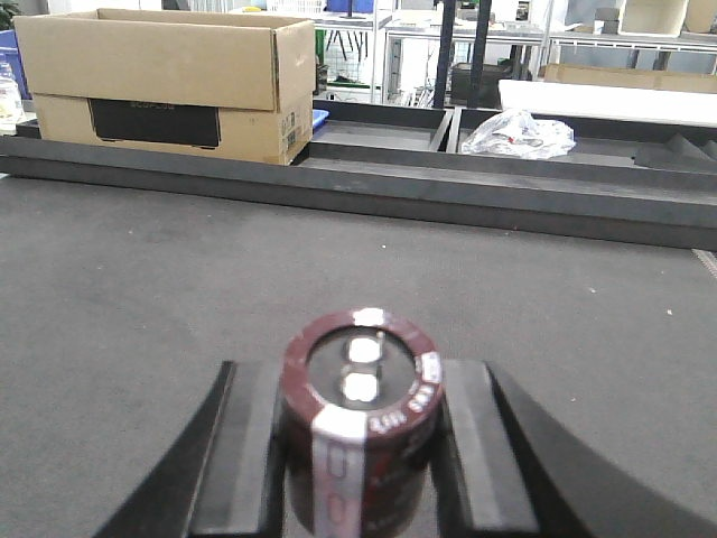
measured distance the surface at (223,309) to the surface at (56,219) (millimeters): 407
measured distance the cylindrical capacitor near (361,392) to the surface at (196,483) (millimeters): 30
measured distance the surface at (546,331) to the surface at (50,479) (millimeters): 532
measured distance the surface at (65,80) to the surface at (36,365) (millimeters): 595
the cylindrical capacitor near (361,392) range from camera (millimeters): 96
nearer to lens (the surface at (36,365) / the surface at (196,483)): surface at (196,483)
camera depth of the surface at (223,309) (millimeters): 694
